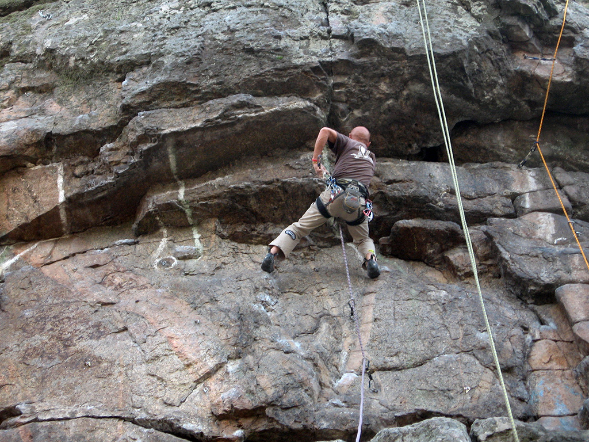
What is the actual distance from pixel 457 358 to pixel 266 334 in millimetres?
1739

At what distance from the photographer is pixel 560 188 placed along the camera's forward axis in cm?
670

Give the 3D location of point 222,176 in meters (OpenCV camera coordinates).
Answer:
(-0.83, -0.52, 6.39)

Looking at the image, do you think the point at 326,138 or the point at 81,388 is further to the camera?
the point at 326,138

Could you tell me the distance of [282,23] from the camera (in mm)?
6844

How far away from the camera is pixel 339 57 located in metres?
6.62

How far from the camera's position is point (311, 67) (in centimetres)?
644

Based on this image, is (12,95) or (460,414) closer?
(460,414)

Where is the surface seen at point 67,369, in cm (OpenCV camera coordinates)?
(-191, 125, 462)

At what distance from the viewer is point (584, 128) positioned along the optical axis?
23.6 ft

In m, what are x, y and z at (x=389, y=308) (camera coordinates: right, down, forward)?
(0.94, 0.86, 5.42)

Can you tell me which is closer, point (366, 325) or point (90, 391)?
point (90, 391)

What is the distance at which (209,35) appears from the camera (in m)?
6.69

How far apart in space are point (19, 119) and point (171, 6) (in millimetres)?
2416

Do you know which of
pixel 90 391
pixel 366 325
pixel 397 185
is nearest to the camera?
pixel 90 391

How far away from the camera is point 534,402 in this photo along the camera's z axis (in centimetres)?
471

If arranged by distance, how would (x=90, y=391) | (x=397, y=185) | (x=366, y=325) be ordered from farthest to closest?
(x=397, y=185), (x=366, y=325), (x=90, y=391)

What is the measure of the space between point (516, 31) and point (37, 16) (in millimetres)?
6386

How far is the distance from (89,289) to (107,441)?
178 cm

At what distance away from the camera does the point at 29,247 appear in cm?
623

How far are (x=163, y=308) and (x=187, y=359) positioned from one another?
70 cm

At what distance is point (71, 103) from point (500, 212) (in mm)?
5312

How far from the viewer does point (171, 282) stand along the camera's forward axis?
18.3 ft
